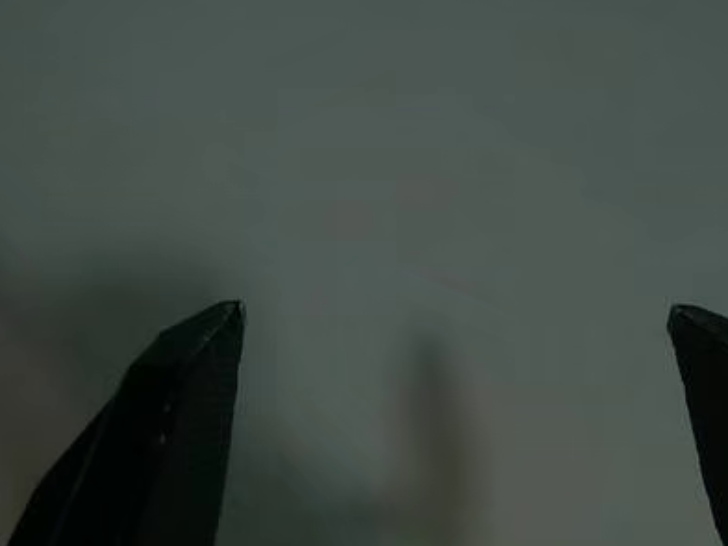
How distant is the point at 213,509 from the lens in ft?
0.303

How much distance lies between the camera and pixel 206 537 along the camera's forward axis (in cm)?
8.9

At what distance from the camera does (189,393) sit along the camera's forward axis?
0.084m

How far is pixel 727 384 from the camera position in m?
0.089

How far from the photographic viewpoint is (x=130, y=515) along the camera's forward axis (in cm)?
6.9

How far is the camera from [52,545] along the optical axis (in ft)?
0.216

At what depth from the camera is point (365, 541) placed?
0.170 metres

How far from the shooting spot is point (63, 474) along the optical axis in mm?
75

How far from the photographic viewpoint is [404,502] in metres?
0.176
